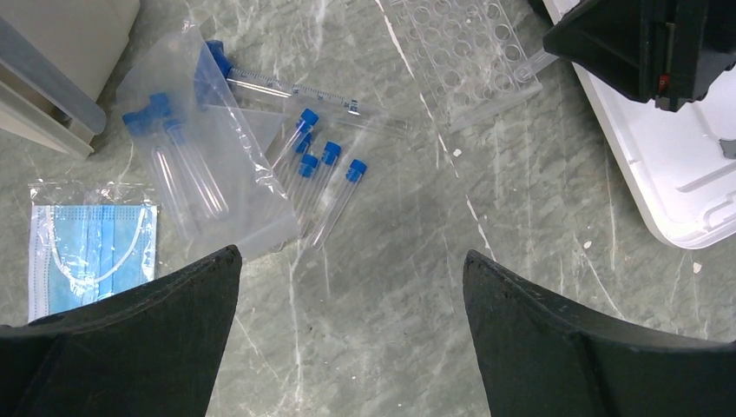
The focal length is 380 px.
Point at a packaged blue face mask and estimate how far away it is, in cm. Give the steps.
Pixel: (91, 248)
Edges: (29, 261), (155, 264)
Size in the image = √((155 - 29)² + (264 - 261)²) = 126 px
Physical size ≈ 9.6 cm
Depth = focal length × physical size / size in the image = 380 × 9.6 / 126 = 29.0 cm
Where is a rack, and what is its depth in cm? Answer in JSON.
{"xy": [460, 52], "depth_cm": 33.4}
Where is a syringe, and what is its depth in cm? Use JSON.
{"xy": [286, 87], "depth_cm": 32.0}
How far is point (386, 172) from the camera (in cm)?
32.1
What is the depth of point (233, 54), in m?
0.32
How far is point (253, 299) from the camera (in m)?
0.30
